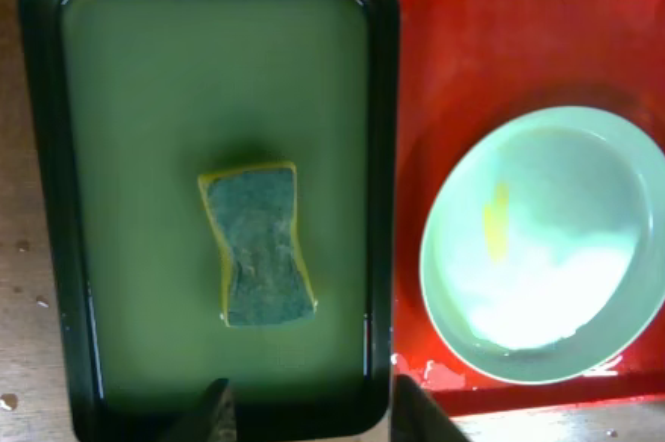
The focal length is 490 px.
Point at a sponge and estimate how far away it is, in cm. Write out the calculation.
Location: (249, 196)
Edges: (245, 167), (271, 324)
Apparent size = √((271 − 245)² + (324 − 167)²) = 159 px
True size ≈ 9.3 cm
Depth = focal length × true size ÷ apparent size = 490 × 9.3 ÷ 159 = 28.7 cm
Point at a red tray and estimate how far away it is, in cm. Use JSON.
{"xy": [538, 32], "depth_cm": 30.8}
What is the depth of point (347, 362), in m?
0.331
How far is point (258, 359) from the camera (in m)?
0.322
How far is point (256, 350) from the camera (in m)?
0.321
